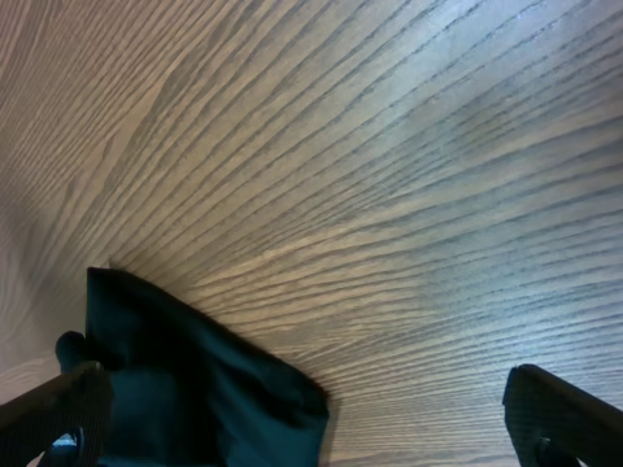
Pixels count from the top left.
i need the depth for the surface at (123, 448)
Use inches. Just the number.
13.9
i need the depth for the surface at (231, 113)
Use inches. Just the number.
9.2
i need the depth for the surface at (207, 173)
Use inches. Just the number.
10.3
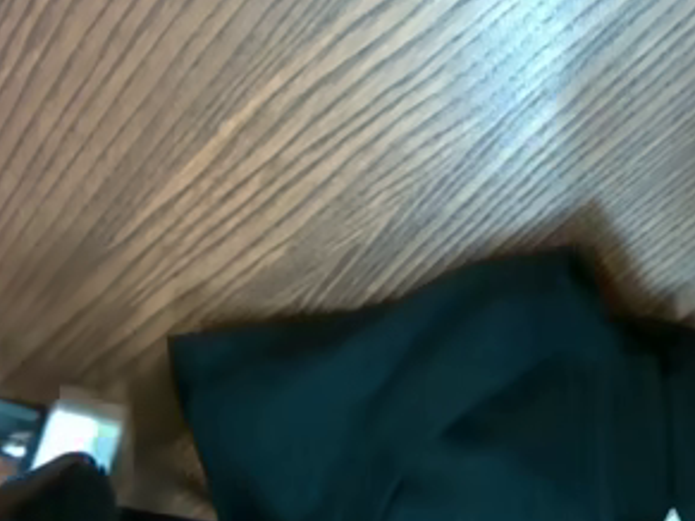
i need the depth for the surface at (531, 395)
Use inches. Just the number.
11.6
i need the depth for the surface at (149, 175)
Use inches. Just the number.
13.6
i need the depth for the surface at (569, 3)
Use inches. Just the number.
10.2
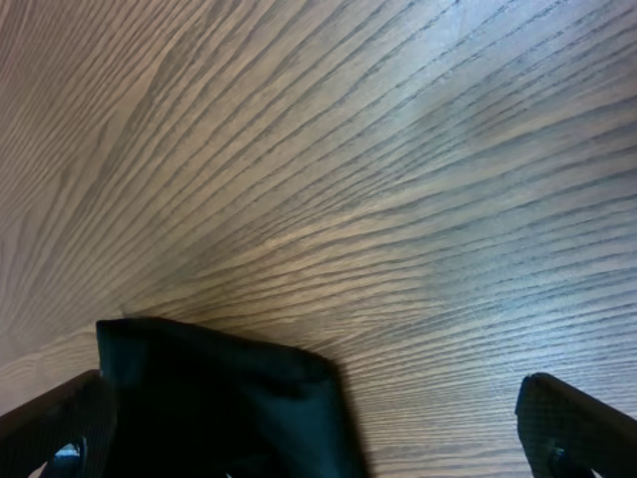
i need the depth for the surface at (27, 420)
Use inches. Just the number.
2.7
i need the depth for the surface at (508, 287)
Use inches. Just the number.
7.9
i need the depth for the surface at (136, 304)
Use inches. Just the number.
14.6
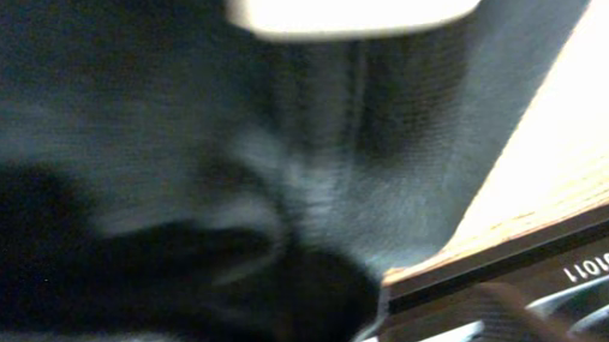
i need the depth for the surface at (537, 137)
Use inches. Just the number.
4.9
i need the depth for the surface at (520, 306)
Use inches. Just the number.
3.0
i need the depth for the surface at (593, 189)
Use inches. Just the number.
5.7
